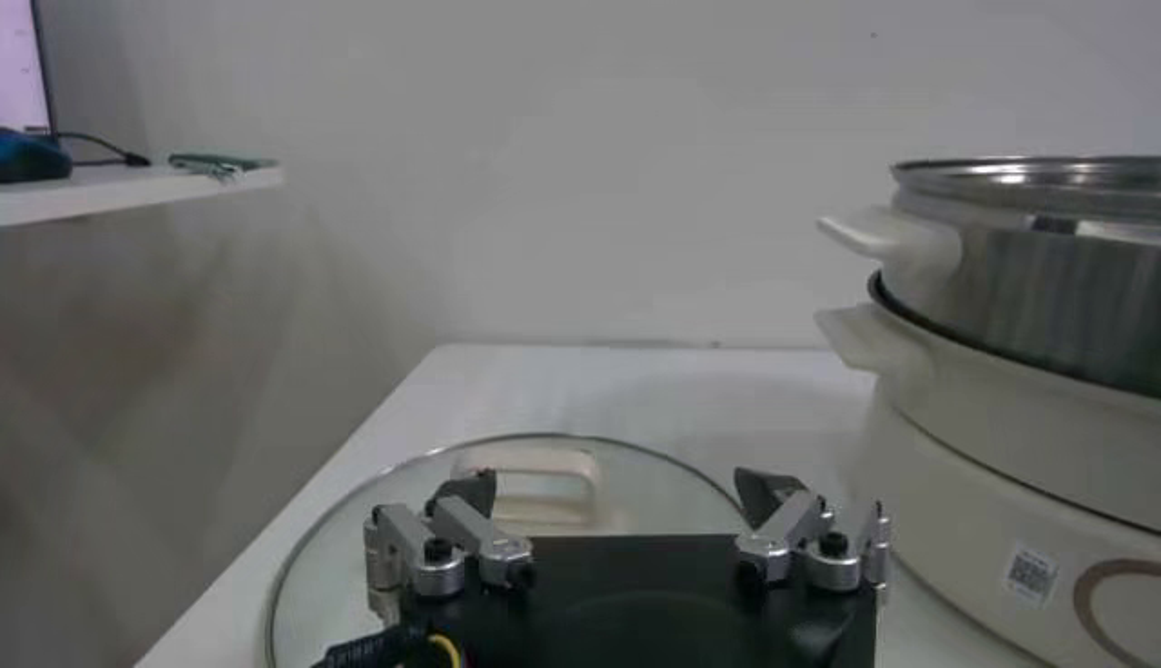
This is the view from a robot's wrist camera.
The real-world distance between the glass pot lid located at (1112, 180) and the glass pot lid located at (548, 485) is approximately 0.427 m.
